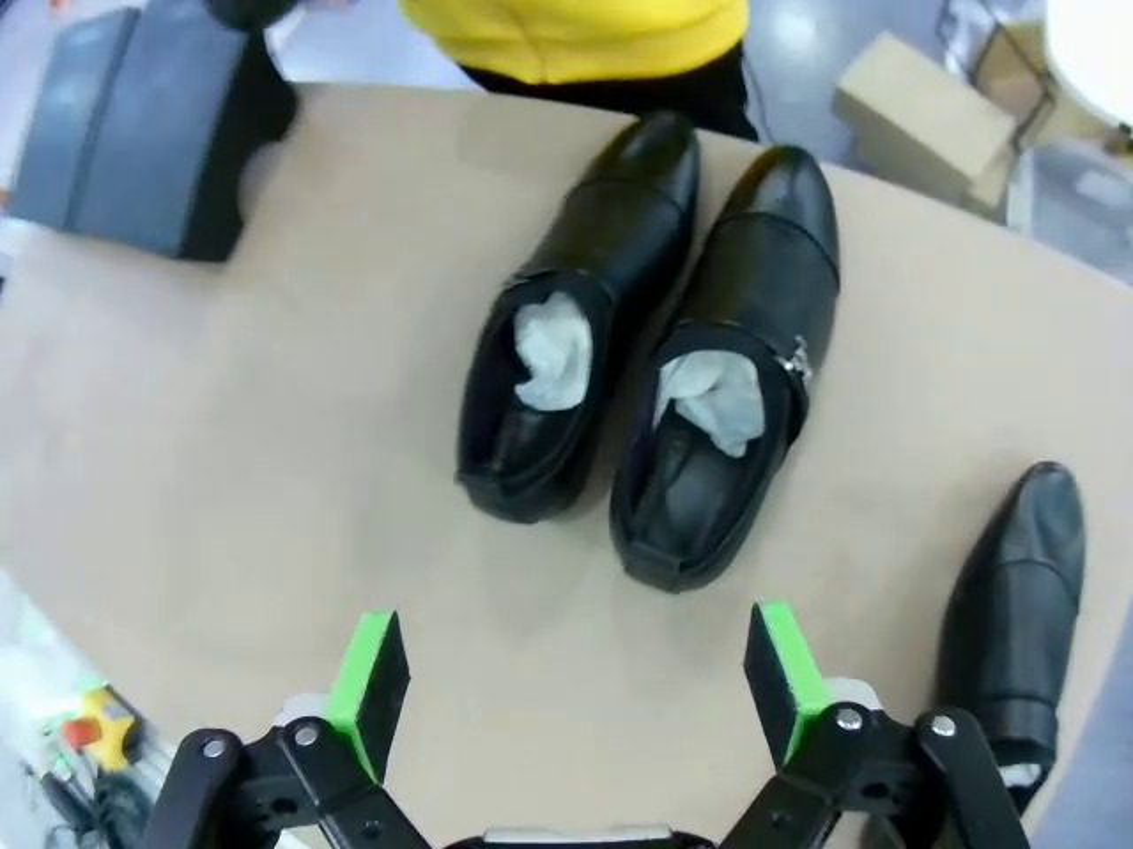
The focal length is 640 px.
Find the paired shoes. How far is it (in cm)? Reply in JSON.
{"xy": [709, 282], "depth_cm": 32.3}
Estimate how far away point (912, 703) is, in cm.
32.5
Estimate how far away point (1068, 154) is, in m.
1.066
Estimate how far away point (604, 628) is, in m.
0.375
